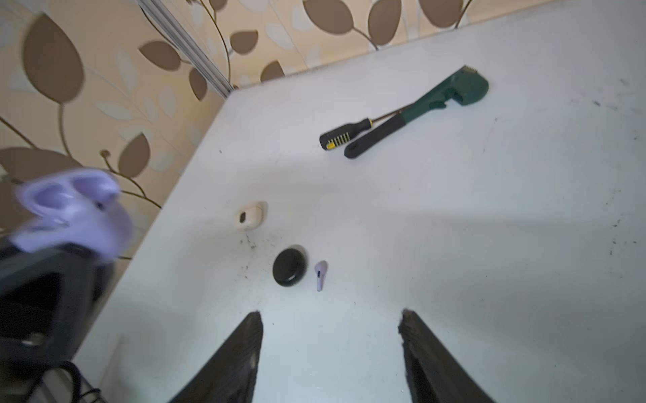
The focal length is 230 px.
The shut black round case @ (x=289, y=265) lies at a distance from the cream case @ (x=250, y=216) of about 0.123 metres.
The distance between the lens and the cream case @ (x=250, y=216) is 0.384 metres.
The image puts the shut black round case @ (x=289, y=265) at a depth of 0.311 metres.
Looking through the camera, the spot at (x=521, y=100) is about 0.306 metres away.
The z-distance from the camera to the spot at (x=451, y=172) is 0.299 metres.
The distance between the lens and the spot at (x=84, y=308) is 0.135 metres.
